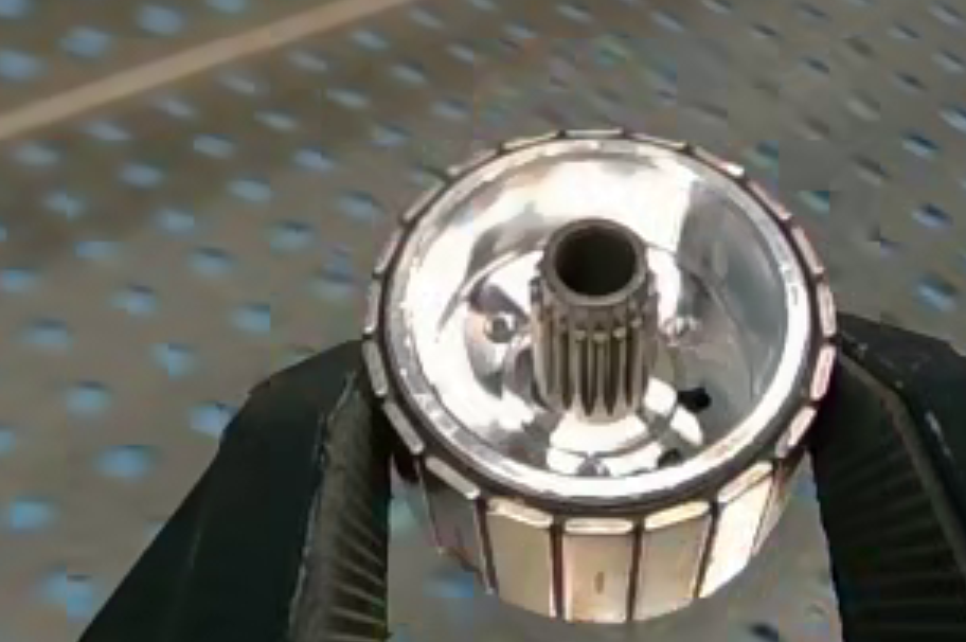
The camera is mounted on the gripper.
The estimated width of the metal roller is 35mm.
